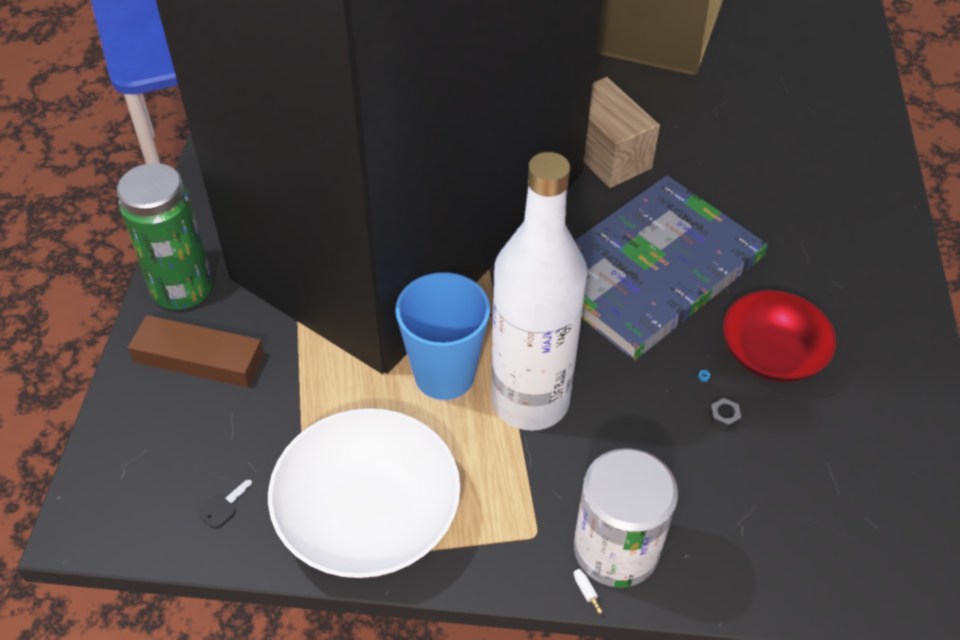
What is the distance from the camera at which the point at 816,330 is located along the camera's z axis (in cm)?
105.8

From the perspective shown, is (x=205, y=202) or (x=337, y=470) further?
(x=205, y=202)

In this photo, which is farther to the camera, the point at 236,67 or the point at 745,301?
the point at 745,301

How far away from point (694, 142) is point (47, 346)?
1497 mm

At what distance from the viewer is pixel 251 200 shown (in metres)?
0.97

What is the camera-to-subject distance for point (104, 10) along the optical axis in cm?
214.3

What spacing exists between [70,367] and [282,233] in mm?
1360

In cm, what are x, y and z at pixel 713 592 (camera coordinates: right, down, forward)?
(19.8, 23.1, 90.5)

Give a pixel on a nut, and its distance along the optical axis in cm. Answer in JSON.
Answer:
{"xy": [722, 421], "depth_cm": 99.7}

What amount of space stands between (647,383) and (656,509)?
22.7 cm

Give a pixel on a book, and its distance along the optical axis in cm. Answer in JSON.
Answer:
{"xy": [659, 264], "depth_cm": 111.0}

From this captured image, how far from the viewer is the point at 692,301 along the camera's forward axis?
3.542 ft

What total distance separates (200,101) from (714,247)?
21.32 inches

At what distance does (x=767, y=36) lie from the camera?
4.537 feet

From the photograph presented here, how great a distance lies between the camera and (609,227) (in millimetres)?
1143

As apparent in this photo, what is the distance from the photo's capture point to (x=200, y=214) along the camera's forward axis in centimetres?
117.5

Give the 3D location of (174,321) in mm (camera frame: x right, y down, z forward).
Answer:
(-300, 1, 1051)

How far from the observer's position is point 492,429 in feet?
3.29
